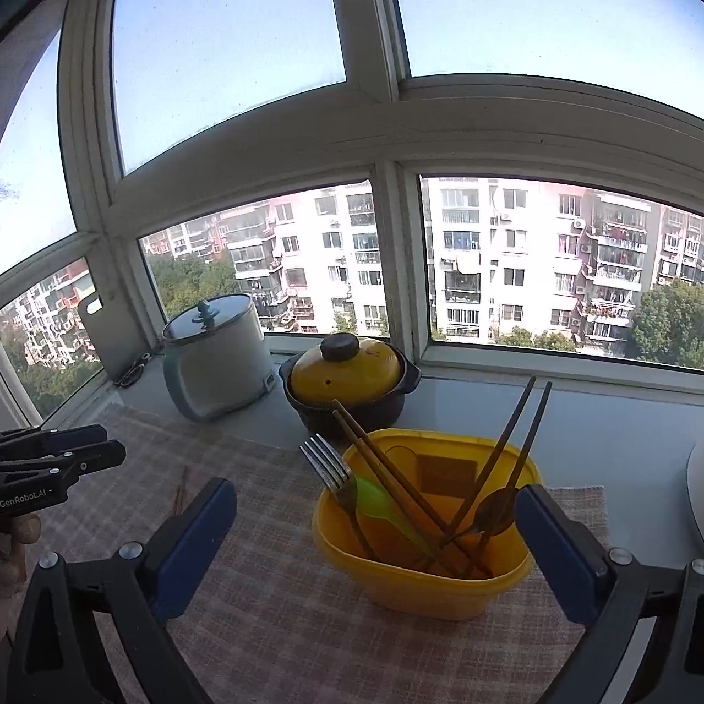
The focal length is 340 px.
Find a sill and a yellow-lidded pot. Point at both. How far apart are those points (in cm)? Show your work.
Sill: pixel (617, 435), depth ≈ 38.2 cm
Yellow-lidded pot: pixel (348, 380), depth ≈ 40.4 cm
Offset in the image plane ≈ 38.2 cm
Depth offset = 40.4 - 38.2 = 2.2 cm
Total distance = √(offset in the image plane² + depth offset²) = √(38.2² + 2.2²) = 38.3 cm
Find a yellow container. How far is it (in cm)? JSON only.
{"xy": [425, 578], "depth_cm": 16.0}
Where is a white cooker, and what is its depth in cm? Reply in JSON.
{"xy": [216, 358], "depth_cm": 47.2}
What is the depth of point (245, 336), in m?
0.499
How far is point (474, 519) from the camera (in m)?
0.244
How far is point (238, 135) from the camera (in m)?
0.388
